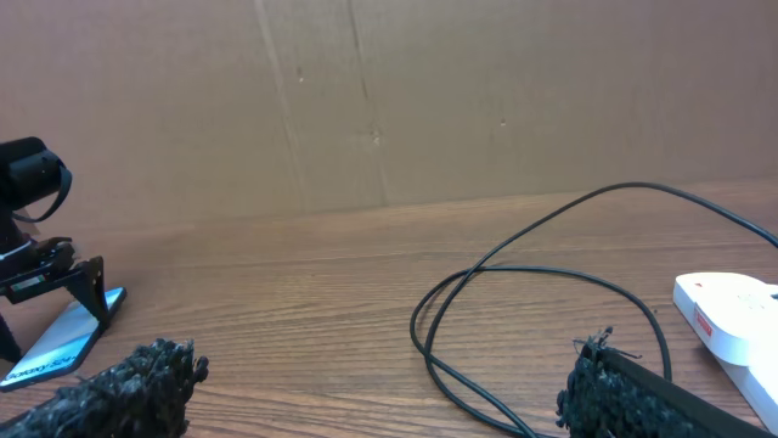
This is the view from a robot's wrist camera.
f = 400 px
[request] how much further does the gripper need to advance to be level with the white adapter
[reply] About 161 mm
[request] State whether the white adapter appears left or right of the gripper.
[reply] Right
